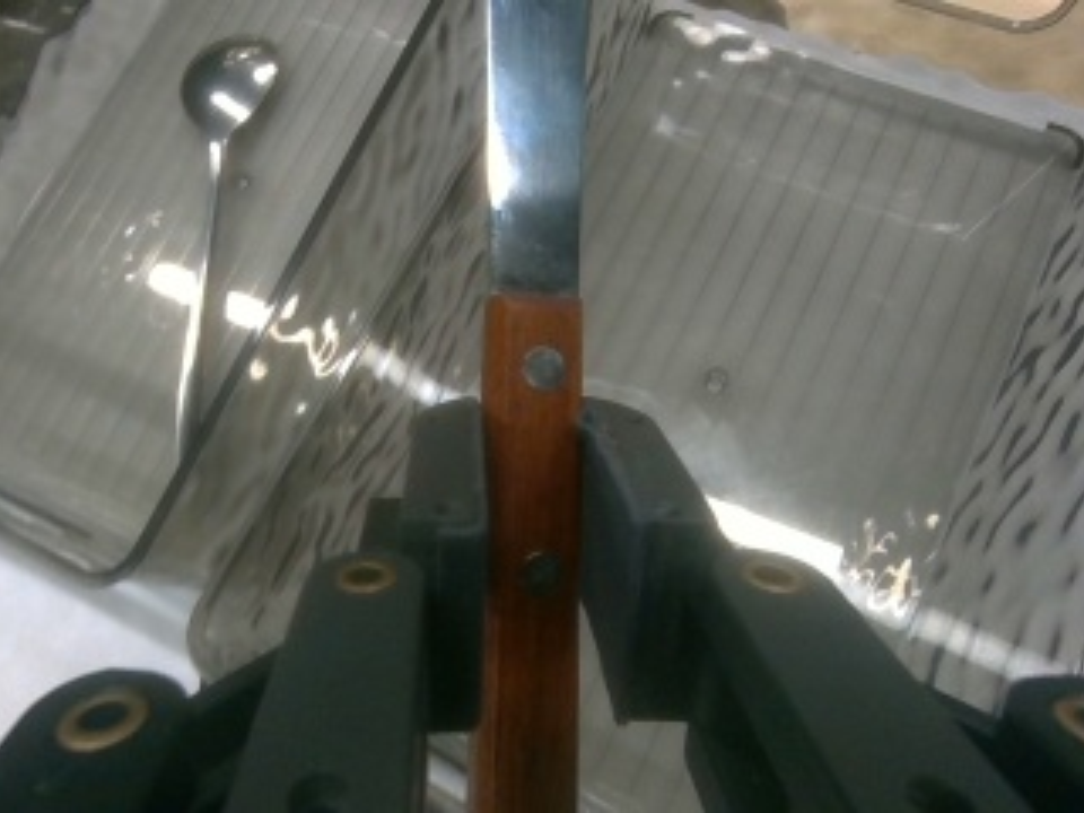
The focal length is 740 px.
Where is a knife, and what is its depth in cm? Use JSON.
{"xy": [526, 736], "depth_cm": 8.3}
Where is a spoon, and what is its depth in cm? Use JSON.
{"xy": [228, 82], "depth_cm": 28.1}
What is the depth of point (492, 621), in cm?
8.4
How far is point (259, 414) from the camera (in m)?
0.18
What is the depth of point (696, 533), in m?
0.07
